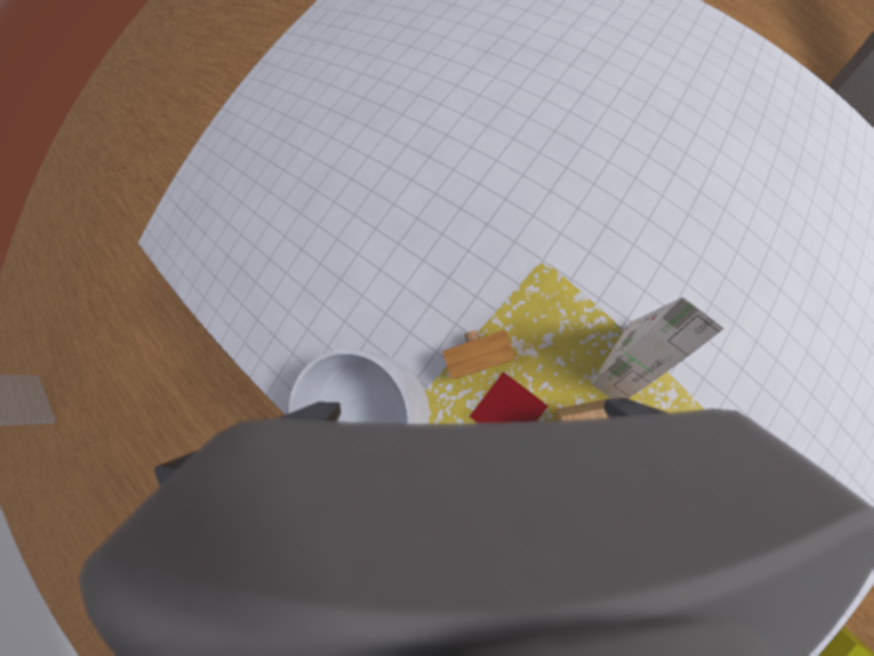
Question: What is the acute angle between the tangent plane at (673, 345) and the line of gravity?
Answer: 26°

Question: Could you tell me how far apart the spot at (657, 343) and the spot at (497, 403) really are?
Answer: 18.8 centimetres

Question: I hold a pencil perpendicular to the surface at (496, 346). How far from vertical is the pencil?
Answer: 0°

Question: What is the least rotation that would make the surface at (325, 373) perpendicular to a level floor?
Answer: 3°

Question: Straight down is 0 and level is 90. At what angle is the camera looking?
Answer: 15°

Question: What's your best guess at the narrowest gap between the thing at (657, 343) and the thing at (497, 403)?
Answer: 5.1 centimetres

